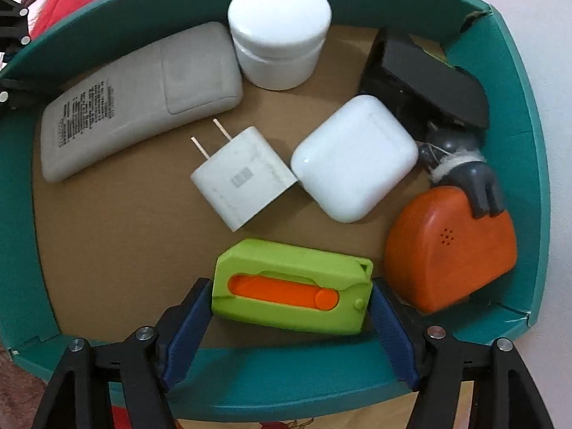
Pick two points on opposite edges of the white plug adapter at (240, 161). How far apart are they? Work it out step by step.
True span ≈ 3.3 cm
Edges: (202, 193), (266, 141)
Span in the image = √((266 − 202)² + (193 − 141)²) = 82 px
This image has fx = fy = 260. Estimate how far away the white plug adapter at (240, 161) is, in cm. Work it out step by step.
Distance from the camera = focal length × true span / span in the image = 260 × 3.3 / 82 = 10.5 cm
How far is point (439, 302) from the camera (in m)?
0.088
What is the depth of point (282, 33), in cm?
7.5
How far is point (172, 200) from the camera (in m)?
0.115
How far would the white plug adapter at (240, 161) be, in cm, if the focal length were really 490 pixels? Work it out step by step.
Distance from the camera = focal length × true span / span in the image = 490 × 3.3 / 82 = 19.7 cm
